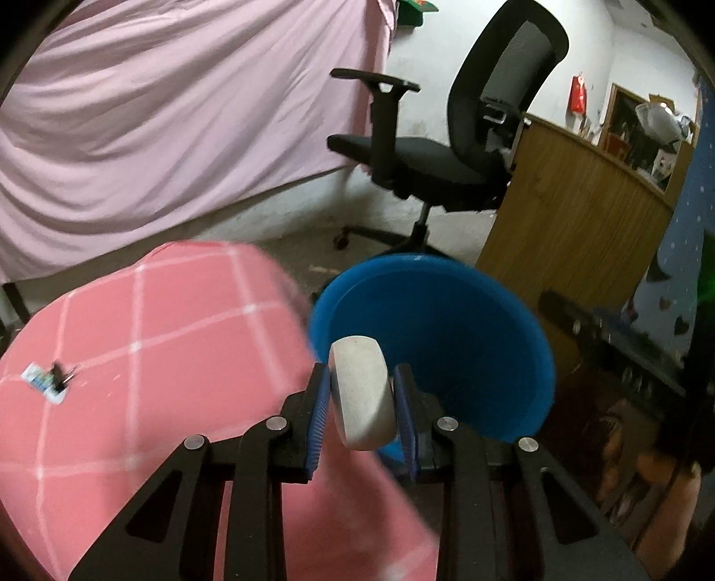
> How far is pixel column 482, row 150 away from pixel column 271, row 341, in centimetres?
55.9 centimetres
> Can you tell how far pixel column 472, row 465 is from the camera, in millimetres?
55 millimetres
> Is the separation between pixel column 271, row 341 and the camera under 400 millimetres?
Yes
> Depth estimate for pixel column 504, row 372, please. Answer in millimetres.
307 millimetres
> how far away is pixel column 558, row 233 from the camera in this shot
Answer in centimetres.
45.4 centimetres
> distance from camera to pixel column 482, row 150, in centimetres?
47.6 centimetres
